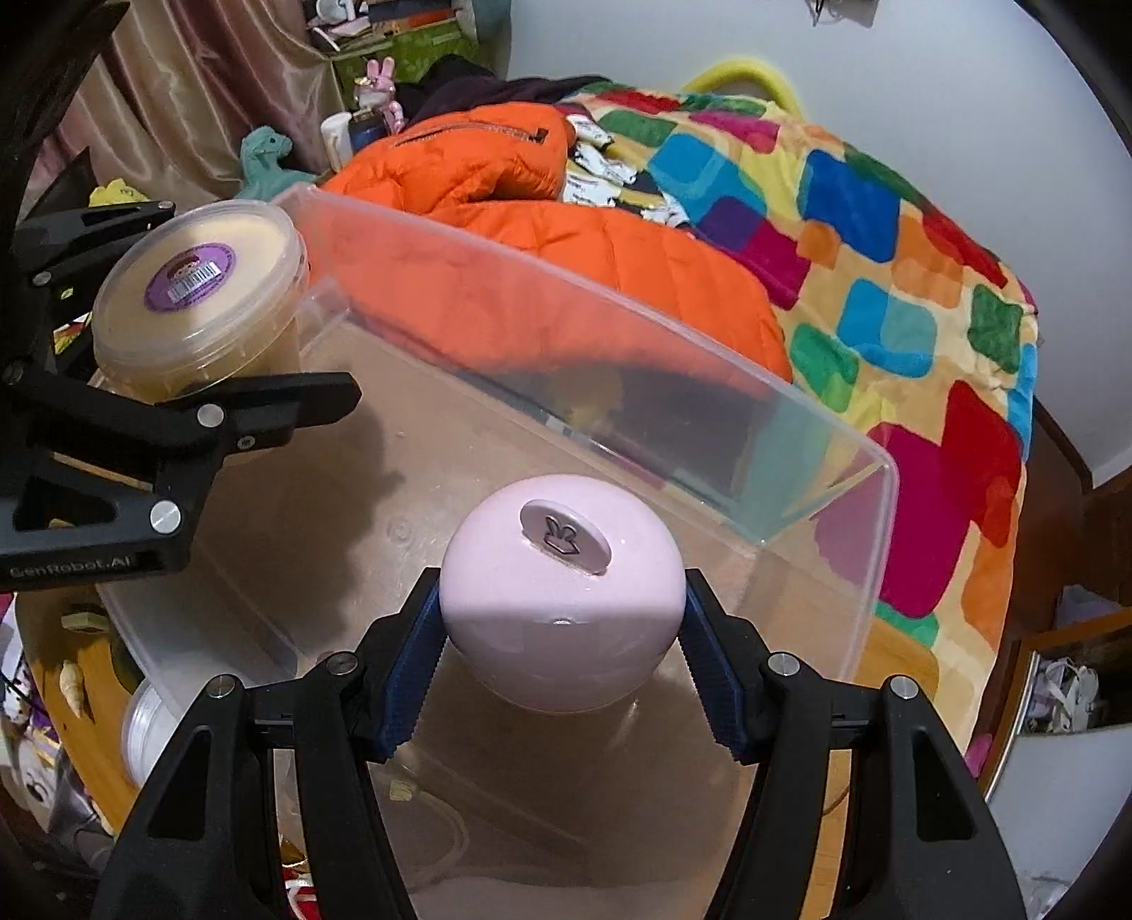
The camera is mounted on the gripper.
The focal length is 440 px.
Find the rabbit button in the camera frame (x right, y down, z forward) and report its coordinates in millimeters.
(2, 14, 89)
